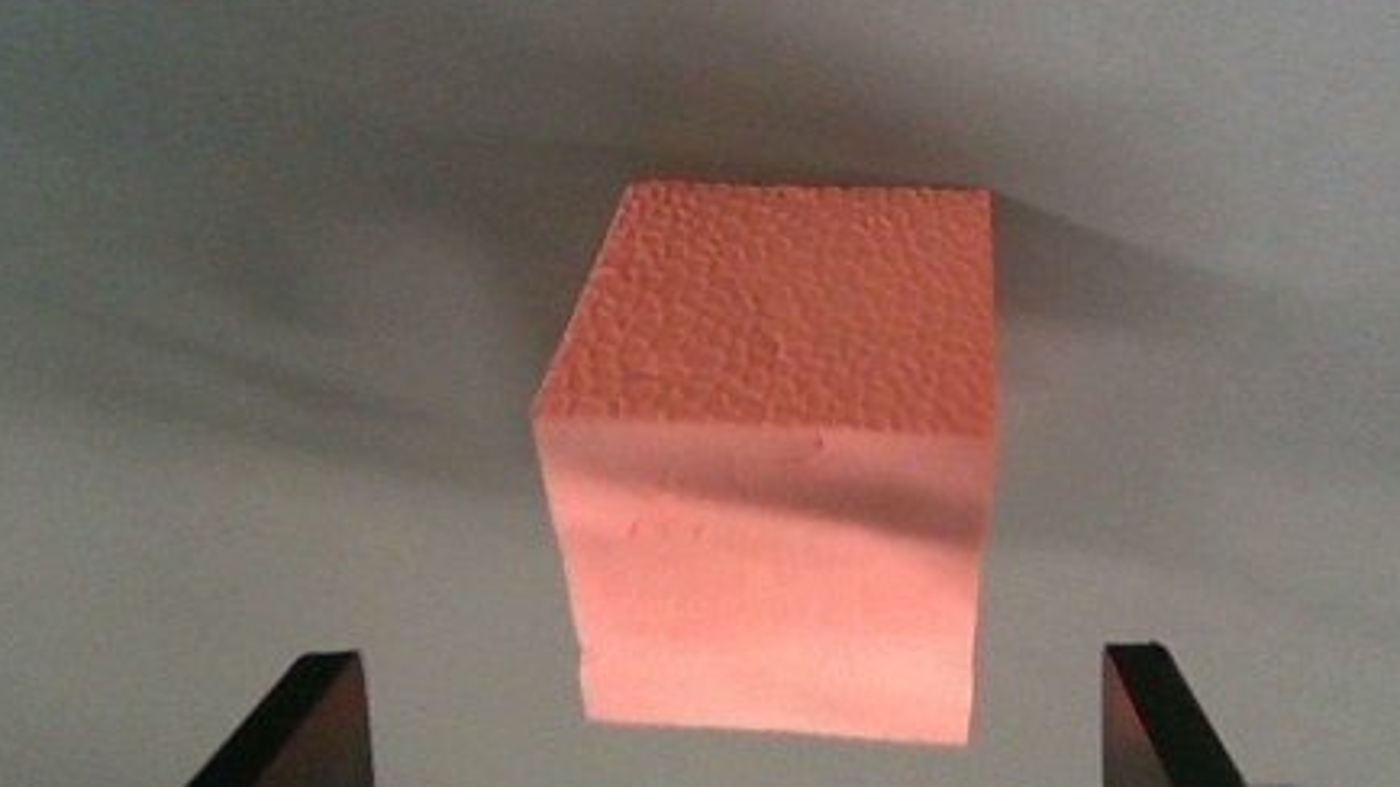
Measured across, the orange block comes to 6 cm.
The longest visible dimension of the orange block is 8 cm.
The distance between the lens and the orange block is 16 cm.
